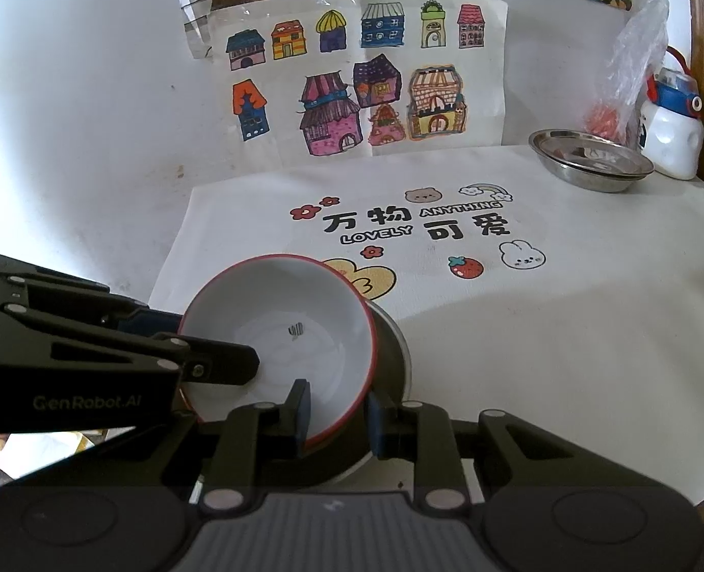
The depth of pixel (387, 179) is 43 cm.
The depth of pixel (541, 136) is 44 cm.
The depth of pixel (431, 312) is 26 cm.
The depth of pixel (421, 216) is 36 cm.
The depth of pixel (550, 466) is 6 cm.
The depth of pixel (540, 69) is 42 cm.
The distance from the camera to pixel (95, 32) is 32 cm.
